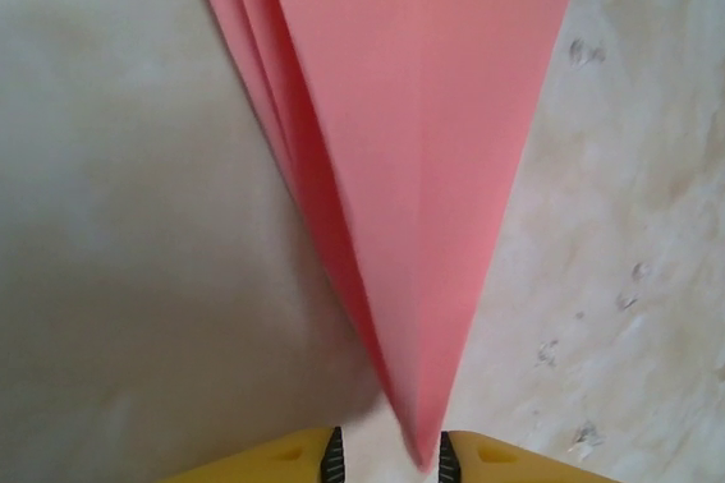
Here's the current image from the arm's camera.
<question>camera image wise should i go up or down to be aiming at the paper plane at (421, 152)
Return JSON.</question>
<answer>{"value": "up"}</answer>
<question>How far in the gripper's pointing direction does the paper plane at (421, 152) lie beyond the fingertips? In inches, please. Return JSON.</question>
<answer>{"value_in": 1.3}</answer>
